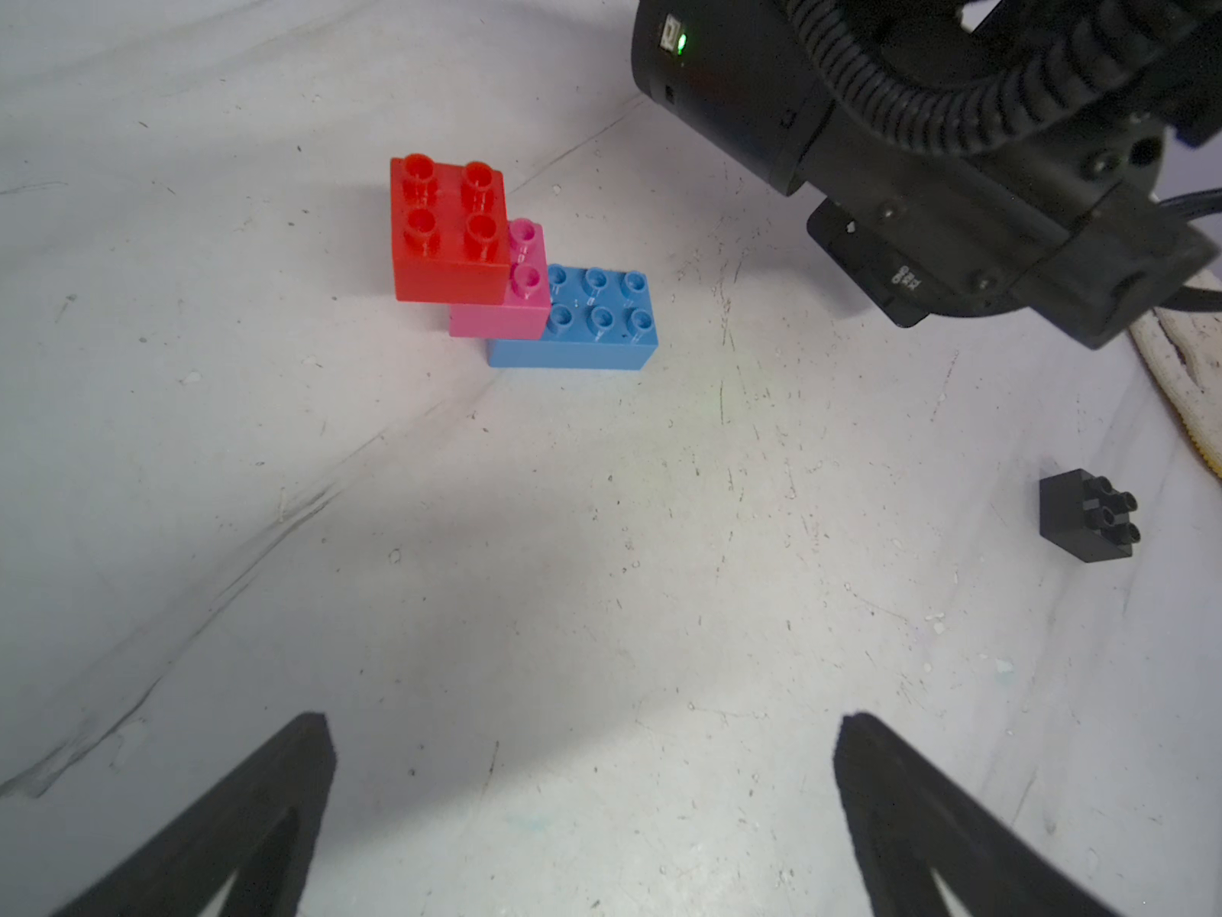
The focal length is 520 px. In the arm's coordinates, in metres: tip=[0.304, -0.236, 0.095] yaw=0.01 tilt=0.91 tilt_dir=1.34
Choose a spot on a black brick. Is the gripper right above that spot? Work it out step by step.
Black brick: at (1088, 516)
Where the gripper would land: (520, 720)
Offset right in the picture ≈ 0.266 m
Offset up in the picture ≈ 0.078 m
Picture right, in the arm's axes = (cos(yaw), sin(yaw)) = (cos(0.01), sin(0.01)) = (1.000, 0.010)
Picture up, in the arm's axes = (-sin(yaw), cos(yaw)) = (-0.010, 1.000)
Move = offset right × picture right + offset up × picture up = 0.266 × (1.000, 0.010) + 0.078 × (-0.010, 1.000) = (0.265, 0.081) m
New position = tip + move = (0.304, -0.236) + (0.265, 0.081) = (0.569, -0.155) m
Distance to move = √(0.265² + 0.081²) = 0.277 m
Lined up (within 0.02 m)? 0.277 ≥ 0.02, so no
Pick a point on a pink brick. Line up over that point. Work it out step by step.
Pink brick: at (504, 309)
Where the gripper would land: (520, 720)
Offset right in the picture ≈ -0.018 m
Offset up in the picture ≈ 0.112 m
Picture right, in the arm's axes = (cos(yaw), sin(yaw)) = (cos(0.01), sin(0.01)) = (1.000, 0.010)
Picture up, in the arm's axes = (-sin(yaw), cos(yaw)) = (-0.010, 1.000)
Move = offset right × picture right + offset up × picture up = -0.018 × (1.000, 0.010) + 0.112 × (-0.010, 1.000) = (-0.019, 0.112) m
New position = tip + move = (0.304, -0.236) + (-0.019, 0.112) = (0.285, -0.124) m
Distance to move = √((-0.019)² + 0.112²) = 0.114 m
Lined up already (within 0.02 m)? 0.114 ≥ 0.02, so no
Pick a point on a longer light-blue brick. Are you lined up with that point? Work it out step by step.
Longer light-blue brick: at (583, 324)
Where the gripper would land: (520, 720)
Offset right in the picture ≈ 0.013 m
Offset up in the picture ≈ 0.126 m
Picture right, in the arm's axes = (cos(yaw), sin(yaw)) = (cos(0.01), sin(0.01)) = (1.000, 0.010)
Picture up, in the arm's axes = (-sin(yaw), cos(yaw)) = (-0.010, 1.000)
Move = offset right × picture right + offset up × picture up = 0.013 × (1.000, 0.010) + 0.126 × (-0.010, 1.000) = (0.012, 0.126) m
New position = tip + move = (0.304, -0.236) + (0.012, 0.126) = (0.316, -0.110) m
Distance to move = √(0.012² + 0.126²) = 0.127 m
Lined up (within 0.02 m)? 0.127 ≥ 0.02, so no
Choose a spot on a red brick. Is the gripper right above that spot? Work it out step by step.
Red brick: at (449, 230)
Where the gripper would land: (520, 720)
Offset right in the picture ≈ -0.037 m
Offset up in the picture ≈ 0.118 m
Picture right, in the arm's axes = (cos(yaw), sin(yaw)) = (cos(0.01), sin(0.01)) = (1.000, 0.010)
Picture up, in the arm's axes = (-sin(yaw), cos(yaw)) = (-0.010, 1.000)
Move = offset right × picture right + offset up × picture up = -0.037 × (1.000, 0.010) + 0.118 × (-0.010, 1.000) = (-0.038, 0.118) m
New position = tip + move = (0.304, -0.236) + (-0.038, 0.118) = (0.266, -0.118) m
Distance to move = √((-0.038)² + 0.118²) = 0.124 m
Lined up (within 0.02 m)? 0.124 ≥ 0.02, so no
